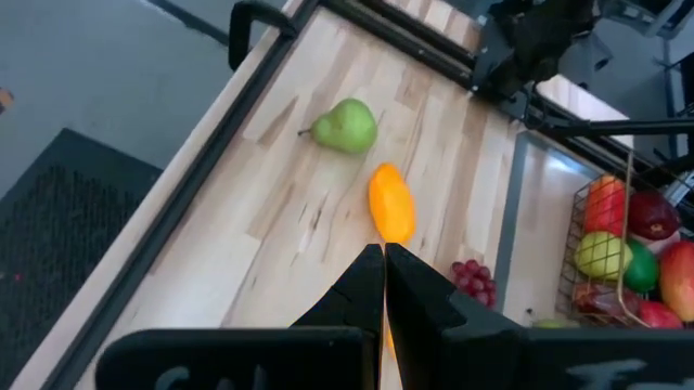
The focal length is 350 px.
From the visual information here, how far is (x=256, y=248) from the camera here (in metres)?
0.424

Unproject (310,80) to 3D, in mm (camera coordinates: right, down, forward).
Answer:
(-61, -181, 539)

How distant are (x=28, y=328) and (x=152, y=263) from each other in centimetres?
34.1

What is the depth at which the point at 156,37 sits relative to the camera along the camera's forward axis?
4.566 ft

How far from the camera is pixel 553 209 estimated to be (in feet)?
2.011

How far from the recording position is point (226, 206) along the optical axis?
429mm

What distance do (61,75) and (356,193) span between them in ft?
4.360

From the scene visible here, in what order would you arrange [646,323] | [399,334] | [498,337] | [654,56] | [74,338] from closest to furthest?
[498,337] → [399,334] → [74,338] → [646,323] → [654,56]

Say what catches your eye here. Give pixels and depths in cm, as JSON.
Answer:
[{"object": "orange fruit", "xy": [392, 203], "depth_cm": 46.0}, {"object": "green pear", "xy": [347, 126], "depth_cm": 46.6}]

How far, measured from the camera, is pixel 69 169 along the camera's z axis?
0.624 metres

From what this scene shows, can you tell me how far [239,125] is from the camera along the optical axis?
46.6 centimetres

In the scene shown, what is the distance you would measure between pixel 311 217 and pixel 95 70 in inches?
50.72

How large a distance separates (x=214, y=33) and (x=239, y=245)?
1381mm

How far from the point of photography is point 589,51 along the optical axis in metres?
2.341

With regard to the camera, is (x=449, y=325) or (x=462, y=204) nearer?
(x=449, y=325)

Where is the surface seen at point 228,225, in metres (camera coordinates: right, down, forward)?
(-0.147, 0.033, 0.422)

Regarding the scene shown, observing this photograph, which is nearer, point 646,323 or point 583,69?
point 646,323

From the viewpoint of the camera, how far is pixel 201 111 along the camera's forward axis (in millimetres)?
1333
